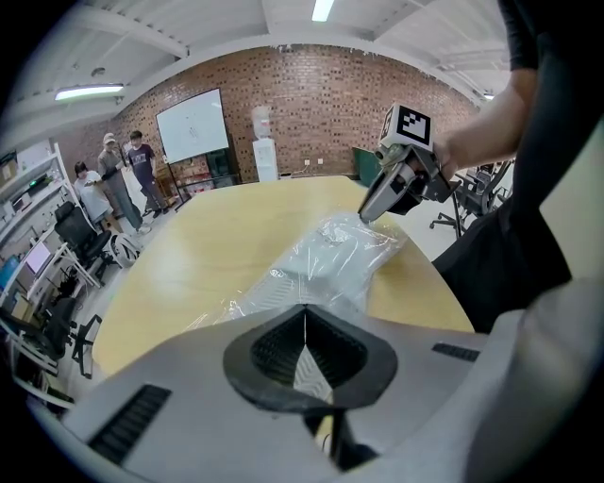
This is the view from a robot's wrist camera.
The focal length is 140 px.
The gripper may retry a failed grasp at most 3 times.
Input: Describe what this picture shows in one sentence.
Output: In a fisheye view of a workroom, two grippers, one of them hand-held with a black-and-white marker, work with a clear plastic bag on a table while people stand in the background.
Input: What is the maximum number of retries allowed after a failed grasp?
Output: At most 3 retries are allowed.
Input: From where this photo was taken, how far away is the whiteboard at pixel column 193, row 125?
Output: 1.44 metres
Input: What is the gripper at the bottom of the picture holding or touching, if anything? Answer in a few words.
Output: A clear plastic bag
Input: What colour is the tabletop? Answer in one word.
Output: Yellow
